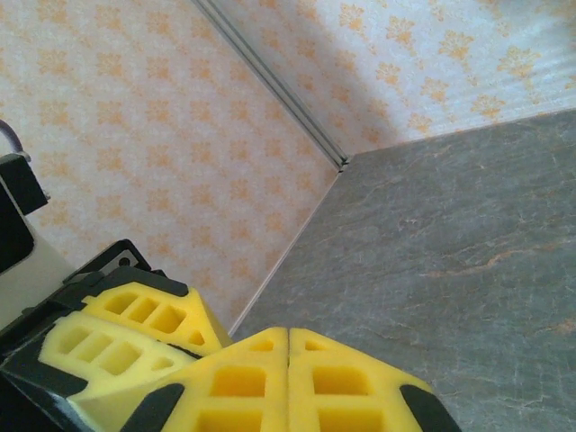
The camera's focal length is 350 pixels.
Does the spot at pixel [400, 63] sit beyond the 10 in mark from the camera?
Yep

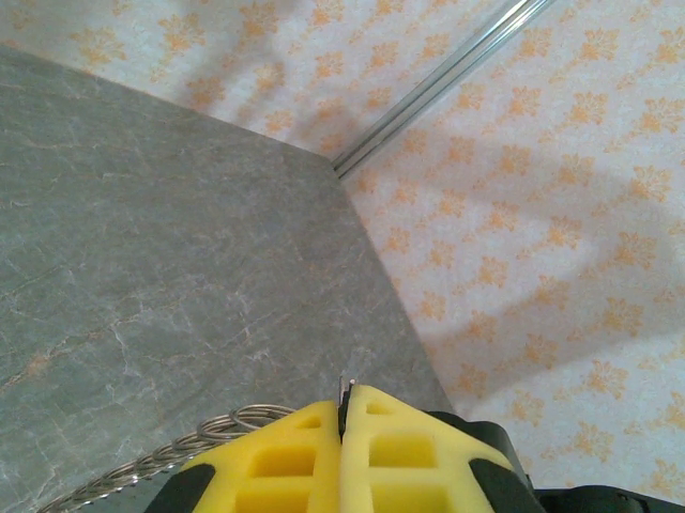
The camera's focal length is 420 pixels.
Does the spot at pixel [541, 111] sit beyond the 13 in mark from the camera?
Yep

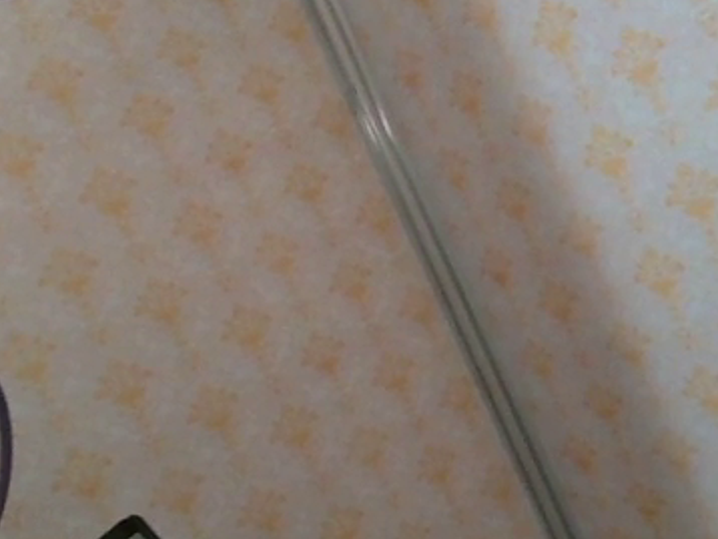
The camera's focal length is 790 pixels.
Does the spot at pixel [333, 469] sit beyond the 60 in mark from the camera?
Nope

